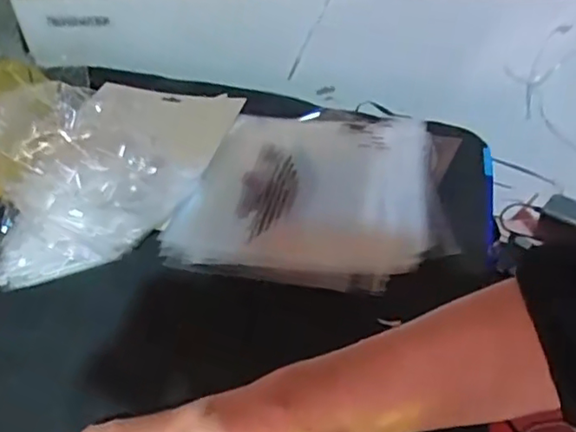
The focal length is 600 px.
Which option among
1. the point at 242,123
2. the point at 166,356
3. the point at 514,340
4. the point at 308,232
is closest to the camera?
the point at 514,340

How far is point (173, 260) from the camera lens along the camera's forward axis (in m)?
0.541

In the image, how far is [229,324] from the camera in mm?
504

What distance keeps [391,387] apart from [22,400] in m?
0.298

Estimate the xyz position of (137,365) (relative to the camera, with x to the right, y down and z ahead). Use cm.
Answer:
(-12.2, 12.2, 48.7)

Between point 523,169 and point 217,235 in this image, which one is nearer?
point 217,235

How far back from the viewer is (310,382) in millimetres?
326

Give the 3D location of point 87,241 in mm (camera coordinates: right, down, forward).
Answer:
(-175, 22, 523)

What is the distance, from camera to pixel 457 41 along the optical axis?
78.2 cm

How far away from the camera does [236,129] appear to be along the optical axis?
0.680 meters

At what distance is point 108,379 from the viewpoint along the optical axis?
47.9 cm

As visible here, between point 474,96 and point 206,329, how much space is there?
1.750 ft

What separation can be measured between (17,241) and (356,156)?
1.107ft

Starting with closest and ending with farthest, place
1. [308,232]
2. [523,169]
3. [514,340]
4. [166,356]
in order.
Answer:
[514,340]
[166,356]
[308,232]
[523,169]

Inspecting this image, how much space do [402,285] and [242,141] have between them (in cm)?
26.5

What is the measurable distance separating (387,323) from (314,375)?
0.169m

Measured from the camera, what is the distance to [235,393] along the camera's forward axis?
32.6 cm

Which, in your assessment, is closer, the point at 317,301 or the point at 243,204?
the point at 317,301

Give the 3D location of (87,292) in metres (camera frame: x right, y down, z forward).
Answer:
(-0.173, 0.066, 0.516)

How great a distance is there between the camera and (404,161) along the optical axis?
606 millimetres

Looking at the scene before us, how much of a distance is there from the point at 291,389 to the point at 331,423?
0.030m

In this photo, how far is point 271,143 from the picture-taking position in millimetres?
656

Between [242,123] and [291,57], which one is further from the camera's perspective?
[291,57]
